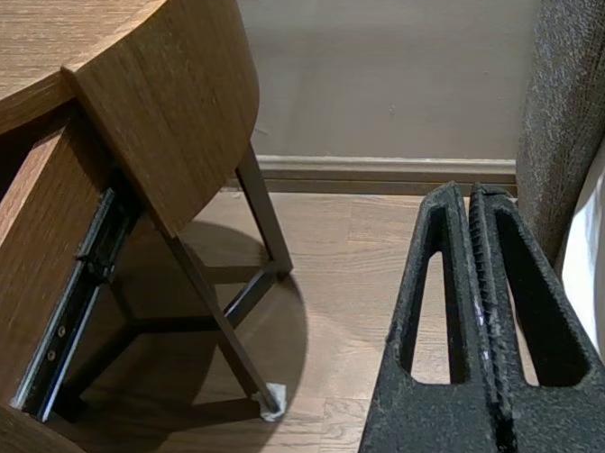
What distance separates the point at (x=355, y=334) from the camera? around 39.5 inches
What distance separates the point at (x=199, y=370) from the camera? around 40.0 inches
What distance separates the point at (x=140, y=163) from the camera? around 15.0 inches
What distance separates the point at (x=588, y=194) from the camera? around 16.5 inches
